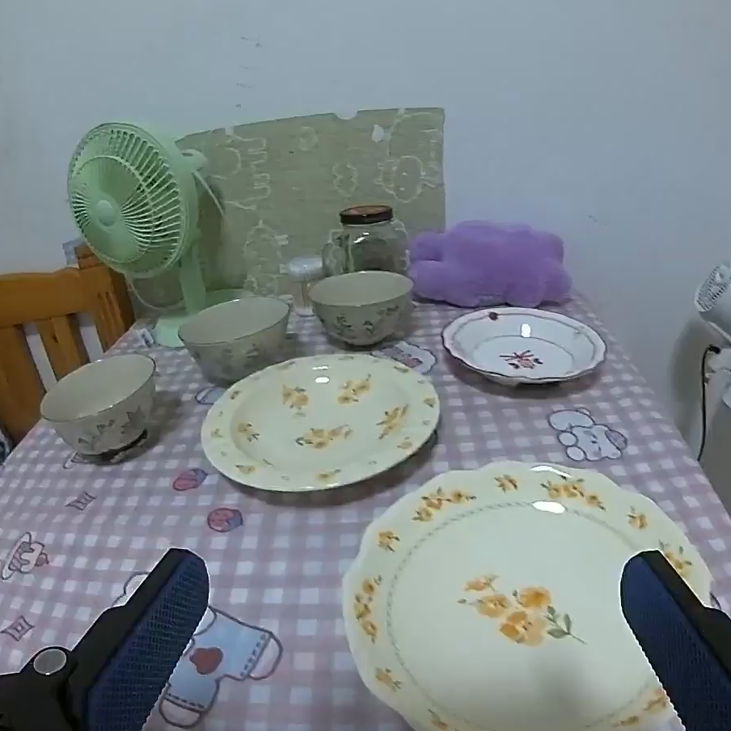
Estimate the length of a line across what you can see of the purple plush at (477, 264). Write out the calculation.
Physical size ≈ 21.6 cm
Edge pixels: (411, 264), (561, 264)
Size in the image = 561 - 411 = 150 px
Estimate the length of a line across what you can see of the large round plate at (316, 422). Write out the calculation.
Physical size ≈ 20.3 cm
Edge pixels: (202, 434), (438, 410)
Size in the image = sqrt((438 - 202)^2 + (434 - 410)^2) = 237 px
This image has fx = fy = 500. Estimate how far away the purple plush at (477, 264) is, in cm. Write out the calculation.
Distance from the camera = focal length * physical size / size in the image = 500 * 21.6 / 150 = 72.0 cm
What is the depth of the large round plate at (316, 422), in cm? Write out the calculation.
Distance from the camera = focal length * physical size / size in the image = 500 * 20.3 / 237 = 42.8 cm
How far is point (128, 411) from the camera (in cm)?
39.1
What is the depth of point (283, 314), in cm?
53.6
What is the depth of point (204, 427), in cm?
41.0
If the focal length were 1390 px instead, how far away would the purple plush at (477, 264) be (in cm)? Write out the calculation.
Distance from the camera = focal length * physical size / size in the image = 1390 * 21.6 / 150 = 200.2 cm
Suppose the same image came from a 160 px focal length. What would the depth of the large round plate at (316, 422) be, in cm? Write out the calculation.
Distance from the camera = focal length * physical size / size in the image = 160 * 20.3 / 237 = 13.7 cm
